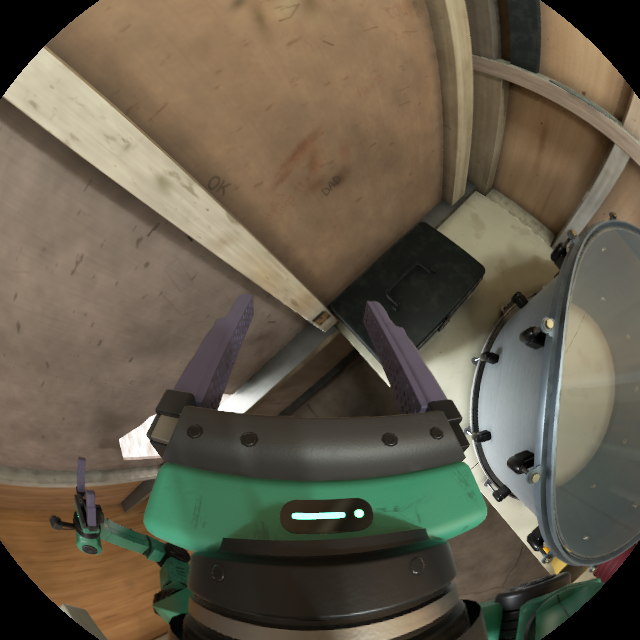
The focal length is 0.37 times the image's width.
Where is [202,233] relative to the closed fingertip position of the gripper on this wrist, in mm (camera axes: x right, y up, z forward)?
(-127, 90, 64)

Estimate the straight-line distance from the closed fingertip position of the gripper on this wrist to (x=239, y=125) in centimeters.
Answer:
24.5

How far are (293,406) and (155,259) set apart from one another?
1.05 meters

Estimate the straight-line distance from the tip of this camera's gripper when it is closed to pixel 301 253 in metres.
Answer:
0.30

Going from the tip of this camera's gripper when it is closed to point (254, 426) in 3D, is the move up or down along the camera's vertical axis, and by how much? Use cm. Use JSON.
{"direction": "down", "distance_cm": 3.7}

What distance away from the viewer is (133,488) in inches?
29.46

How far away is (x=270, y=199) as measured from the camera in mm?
315

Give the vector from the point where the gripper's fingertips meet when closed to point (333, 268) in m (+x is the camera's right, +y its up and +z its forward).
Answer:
(0.040, 0.114, 0.380)

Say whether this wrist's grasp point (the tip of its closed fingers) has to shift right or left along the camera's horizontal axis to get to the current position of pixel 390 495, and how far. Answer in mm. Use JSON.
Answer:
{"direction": "right", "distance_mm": 23}

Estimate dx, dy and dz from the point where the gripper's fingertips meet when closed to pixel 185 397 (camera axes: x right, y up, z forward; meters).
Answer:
(-0.039, -0.036, -0.099)

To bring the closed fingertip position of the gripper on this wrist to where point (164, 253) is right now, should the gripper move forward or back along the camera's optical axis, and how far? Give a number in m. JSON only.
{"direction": "forward", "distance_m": 0.097}

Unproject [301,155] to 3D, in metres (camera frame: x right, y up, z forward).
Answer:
(-0.027, 0.242, 0.285)

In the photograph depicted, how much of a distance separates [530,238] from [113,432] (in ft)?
4.45

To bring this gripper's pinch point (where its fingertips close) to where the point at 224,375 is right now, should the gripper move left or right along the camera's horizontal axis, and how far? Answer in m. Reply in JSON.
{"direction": "left", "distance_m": 0.036}

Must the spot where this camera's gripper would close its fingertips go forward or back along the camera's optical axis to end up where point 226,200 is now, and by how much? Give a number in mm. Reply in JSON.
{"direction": "forward", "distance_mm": 105}

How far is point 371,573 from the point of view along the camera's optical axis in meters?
0.02

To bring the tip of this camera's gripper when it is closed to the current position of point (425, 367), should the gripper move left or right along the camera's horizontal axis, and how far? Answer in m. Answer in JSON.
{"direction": "right", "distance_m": 0.057}

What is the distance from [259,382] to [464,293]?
0.59 m

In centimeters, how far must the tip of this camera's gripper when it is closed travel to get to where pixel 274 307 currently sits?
36.0

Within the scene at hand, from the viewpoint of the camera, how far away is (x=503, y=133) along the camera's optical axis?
0.37 m
